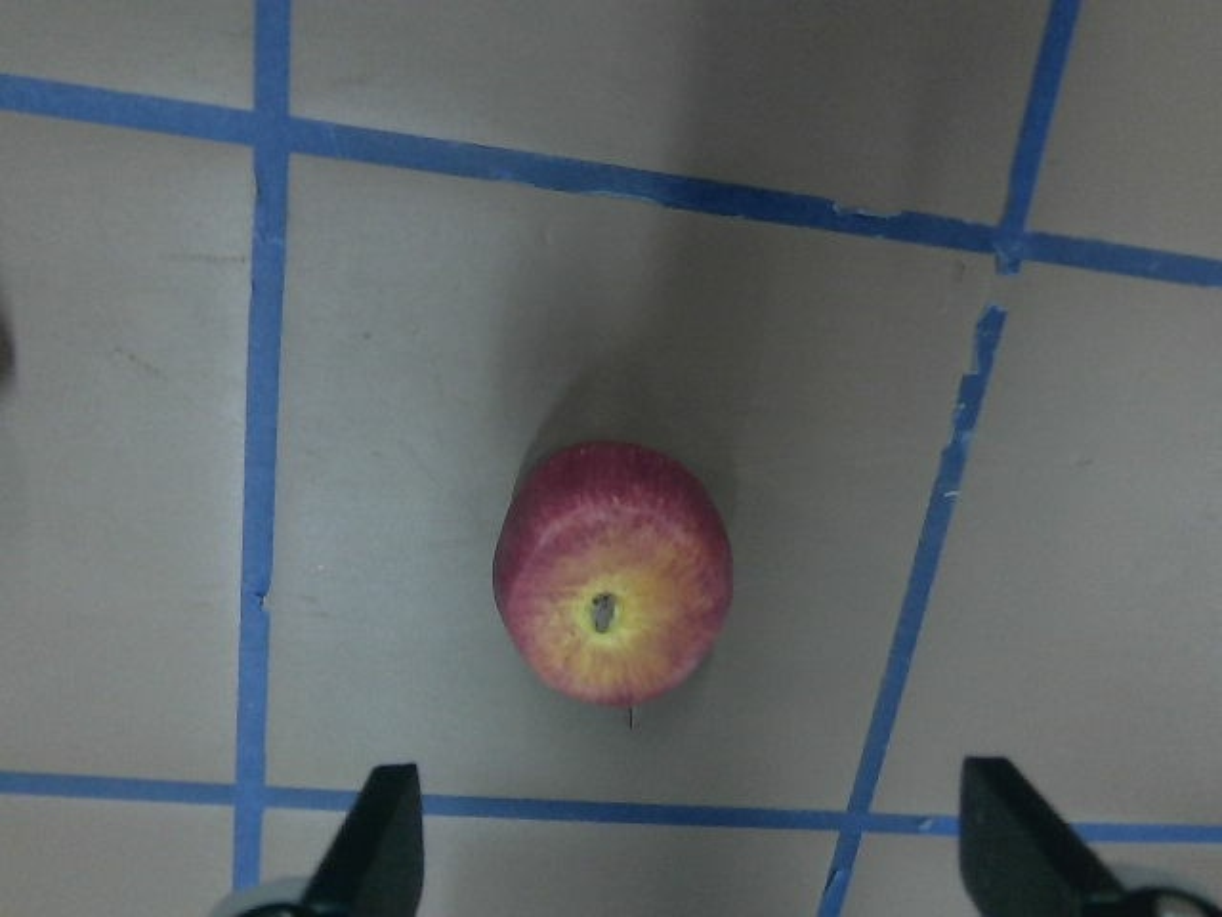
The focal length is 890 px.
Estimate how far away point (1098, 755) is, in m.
0.323
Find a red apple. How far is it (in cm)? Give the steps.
Location: (613, 549)
Opposite edges: (573, 694), (653, 451)
Apparent size = sqrt((653 - 573)^2 + (694 - 451)^2) = 256 px
True size ≈ 7.7 cm
Depth = focal length * true size / apparent size = 890 * 7.7 / 256 = 26.8 cm
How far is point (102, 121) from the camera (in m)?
0.218
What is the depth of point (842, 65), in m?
0.233
